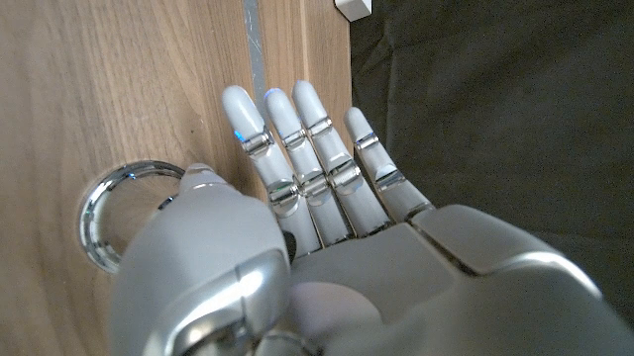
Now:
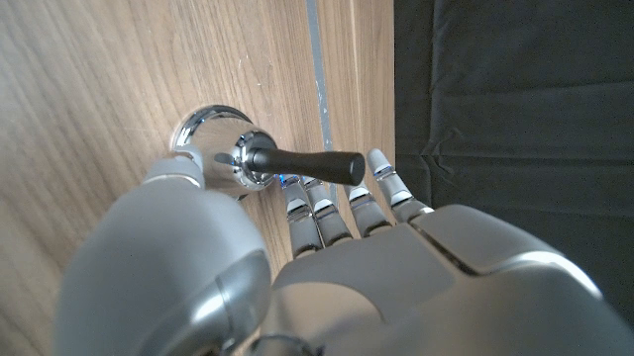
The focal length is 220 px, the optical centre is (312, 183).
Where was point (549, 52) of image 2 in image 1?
[479, 196]
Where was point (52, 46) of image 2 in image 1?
out of view
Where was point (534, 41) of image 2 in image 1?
[467, 185]
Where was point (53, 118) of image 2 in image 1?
out of view
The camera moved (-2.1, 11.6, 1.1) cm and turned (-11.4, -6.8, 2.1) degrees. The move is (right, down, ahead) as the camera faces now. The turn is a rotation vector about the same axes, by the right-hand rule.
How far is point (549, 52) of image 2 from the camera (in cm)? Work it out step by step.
Same point in image 1: (479, 196)
Lens distortion: small, but non-square pixels can throw off triangulation
Depth by eye ~ 32.5 cm
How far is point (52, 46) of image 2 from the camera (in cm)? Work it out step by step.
Same point in image 1: out of view, so can't triangulate
Depth by eye ~ 10.8 cm
